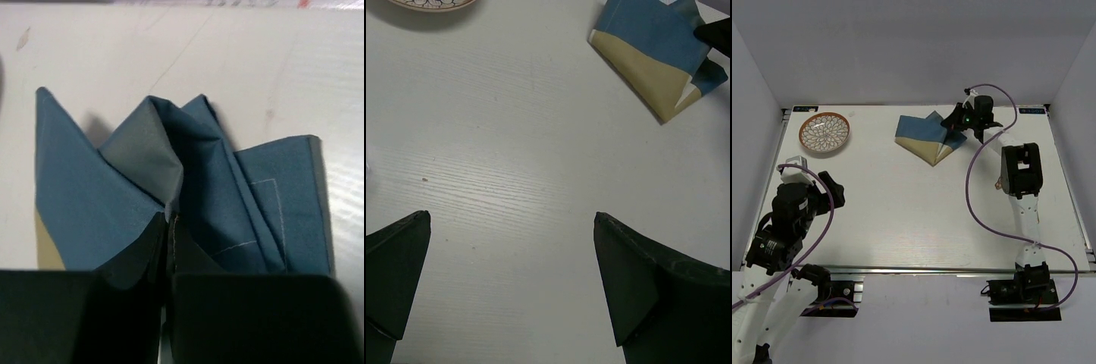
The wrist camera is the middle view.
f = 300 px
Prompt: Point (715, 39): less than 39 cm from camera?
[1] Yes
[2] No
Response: [2]

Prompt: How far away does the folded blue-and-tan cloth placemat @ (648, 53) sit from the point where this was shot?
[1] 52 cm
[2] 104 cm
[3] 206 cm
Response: [1]

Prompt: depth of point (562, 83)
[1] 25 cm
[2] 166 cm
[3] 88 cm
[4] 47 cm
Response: [4]

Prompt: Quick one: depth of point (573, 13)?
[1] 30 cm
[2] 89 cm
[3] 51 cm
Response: [3]

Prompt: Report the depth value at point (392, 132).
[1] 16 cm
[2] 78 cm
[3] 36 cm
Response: [3]

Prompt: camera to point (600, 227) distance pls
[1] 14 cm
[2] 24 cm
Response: [1]

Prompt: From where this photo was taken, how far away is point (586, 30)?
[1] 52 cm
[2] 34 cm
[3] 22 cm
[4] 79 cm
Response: [1]

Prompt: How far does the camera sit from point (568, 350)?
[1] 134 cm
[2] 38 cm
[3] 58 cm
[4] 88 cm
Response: [2]

